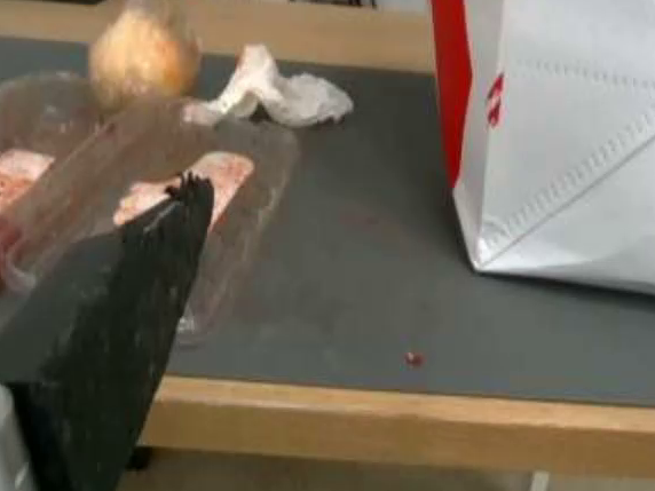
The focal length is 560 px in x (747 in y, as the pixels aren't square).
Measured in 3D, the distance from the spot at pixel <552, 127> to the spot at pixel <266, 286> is 172 millimetres.
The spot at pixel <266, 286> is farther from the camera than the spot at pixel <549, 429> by 74 millimetres.
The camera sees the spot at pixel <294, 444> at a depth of 269 millimetres.
